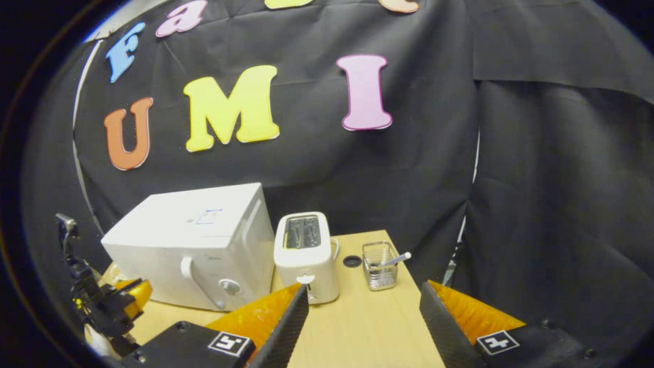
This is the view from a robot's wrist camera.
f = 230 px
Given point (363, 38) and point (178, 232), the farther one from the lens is point (363, 38).
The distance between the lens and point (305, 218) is 58.8 cm.
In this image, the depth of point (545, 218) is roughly 41.7 cm.
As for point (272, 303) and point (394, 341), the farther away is point (394, 341).
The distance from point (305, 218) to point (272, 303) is 47.6 cm.
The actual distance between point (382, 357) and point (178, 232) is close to 48.6 cm.
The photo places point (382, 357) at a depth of 29.8 cm.
